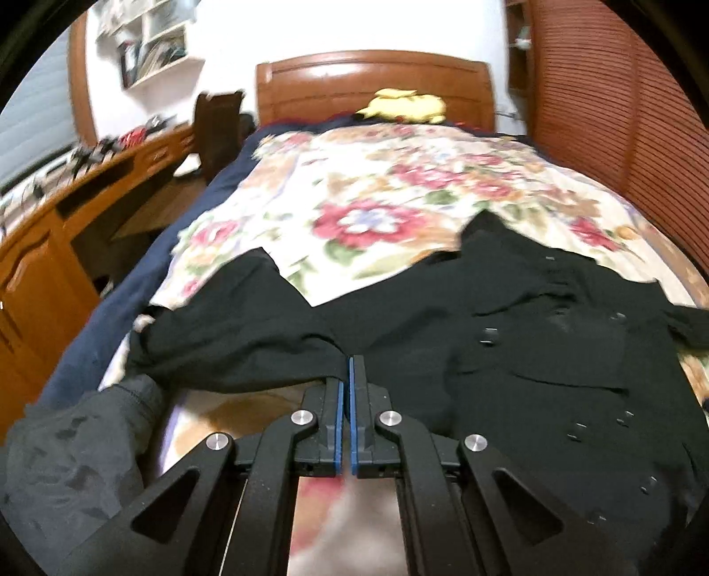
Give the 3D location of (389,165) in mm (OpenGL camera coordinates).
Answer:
(129, 400, -754)

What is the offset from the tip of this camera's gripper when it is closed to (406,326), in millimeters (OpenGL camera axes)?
(58, 6, -131)

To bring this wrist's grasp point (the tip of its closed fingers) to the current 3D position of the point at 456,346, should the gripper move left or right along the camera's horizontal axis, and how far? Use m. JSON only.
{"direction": "right", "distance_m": 0.106}

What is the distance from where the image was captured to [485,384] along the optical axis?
212mm

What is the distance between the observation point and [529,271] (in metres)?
0.317

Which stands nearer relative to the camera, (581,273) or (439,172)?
(581,273)

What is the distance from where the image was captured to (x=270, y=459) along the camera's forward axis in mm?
60

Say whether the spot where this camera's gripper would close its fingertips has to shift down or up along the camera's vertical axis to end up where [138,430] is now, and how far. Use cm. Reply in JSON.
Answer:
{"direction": "down", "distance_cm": 8.0}

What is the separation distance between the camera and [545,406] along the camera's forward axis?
0.188 m

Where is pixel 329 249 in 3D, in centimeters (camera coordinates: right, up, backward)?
(-2.6, 7.1, -40.5)

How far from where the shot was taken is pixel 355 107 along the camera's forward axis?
4.169 ft

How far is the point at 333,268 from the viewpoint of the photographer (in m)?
0.370

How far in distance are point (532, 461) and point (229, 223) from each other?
632 millimetres

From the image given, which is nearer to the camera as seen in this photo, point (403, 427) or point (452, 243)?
point (403, 427)

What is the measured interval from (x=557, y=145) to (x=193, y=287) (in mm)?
1581

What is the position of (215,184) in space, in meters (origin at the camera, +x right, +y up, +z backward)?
(-0.430, 0.369, -0.768)

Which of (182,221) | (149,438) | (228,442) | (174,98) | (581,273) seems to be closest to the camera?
(228,442)

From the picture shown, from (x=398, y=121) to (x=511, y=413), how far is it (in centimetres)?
137.6

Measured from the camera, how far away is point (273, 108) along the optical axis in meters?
1.268

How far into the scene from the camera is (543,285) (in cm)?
30.1

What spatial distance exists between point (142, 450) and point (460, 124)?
5.662 feet

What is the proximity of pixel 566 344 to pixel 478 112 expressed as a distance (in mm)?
1661

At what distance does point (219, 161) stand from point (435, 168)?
2.689 feet

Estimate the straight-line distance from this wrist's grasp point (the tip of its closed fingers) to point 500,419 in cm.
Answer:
15.3

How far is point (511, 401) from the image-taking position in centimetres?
19.7

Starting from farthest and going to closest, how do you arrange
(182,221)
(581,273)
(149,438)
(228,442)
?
(182,221)
(581,273)
(149,438)
(228,442)

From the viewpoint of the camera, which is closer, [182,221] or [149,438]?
[149,438]
